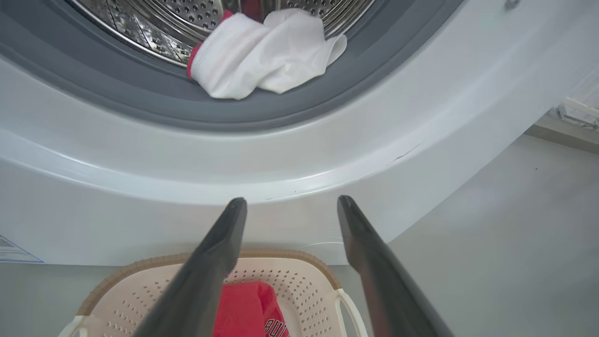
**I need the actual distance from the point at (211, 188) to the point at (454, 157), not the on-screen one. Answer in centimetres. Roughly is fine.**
Approximately 25 cm.

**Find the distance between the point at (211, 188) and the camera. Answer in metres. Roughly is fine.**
The depth is 0.24 m.

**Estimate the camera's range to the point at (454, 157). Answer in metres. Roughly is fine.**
It's 0.23 m away.

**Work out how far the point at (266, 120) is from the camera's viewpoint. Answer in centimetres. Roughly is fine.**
The depth is 19 cm.

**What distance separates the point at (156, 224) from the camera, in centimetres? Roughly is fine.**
About 26 cm.

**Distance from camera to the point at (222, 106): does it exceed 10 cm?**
yes

